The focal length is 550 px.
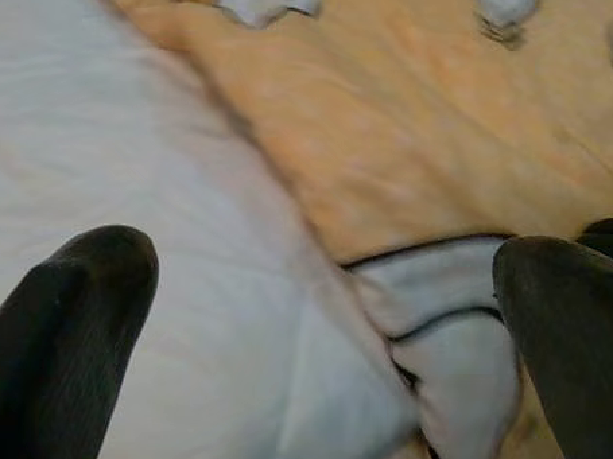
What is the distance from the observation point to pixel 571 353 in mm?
81

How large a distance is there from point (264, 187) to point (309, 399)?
0.12m

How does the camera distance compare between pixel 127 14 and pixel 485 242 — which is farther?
pixel 127 14

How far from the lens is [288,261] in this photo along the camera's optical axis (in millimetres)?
306

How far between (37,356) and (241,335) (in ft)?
0.72

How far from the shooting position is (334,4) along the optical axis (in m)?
0.40

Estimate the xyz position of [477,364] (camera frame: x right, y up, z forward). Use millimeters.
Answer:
(99, -78, 327)

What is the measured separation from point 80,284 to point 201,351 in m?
0.20

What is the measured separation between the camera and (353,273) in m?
0.30

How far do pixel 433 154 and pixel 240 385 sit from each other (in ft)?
0.56

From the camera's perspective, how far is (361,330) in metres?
0.30

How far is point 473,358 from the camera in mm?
325

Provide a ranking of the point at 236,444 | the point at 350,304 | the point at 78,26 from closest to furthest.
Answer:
the point at 236,444 < the point at 350,304 < the point at 78,26

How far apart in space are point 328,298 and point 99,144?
0.17m

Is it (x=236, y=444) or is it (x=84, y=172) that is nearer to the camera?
(x=236, y=444)

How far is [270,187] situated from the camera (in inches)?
13.06

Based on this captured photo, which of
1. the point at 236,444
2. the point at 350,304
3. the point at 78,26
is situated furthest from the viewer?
the point at 78,26

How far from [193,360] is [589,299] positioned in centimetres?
21.5

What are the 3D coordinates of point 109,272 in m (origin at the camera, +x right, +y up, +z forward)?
(-0.030, -0.007, 0.082)

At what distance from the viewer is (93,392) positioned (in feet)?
0.25

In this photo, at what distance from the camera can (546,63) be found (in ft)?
1.30

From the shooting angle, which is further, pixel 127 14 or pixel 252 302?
pixel 127 14

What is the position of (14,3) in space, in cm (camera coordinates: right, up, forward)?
(-24.5, 18.9, 43.8)
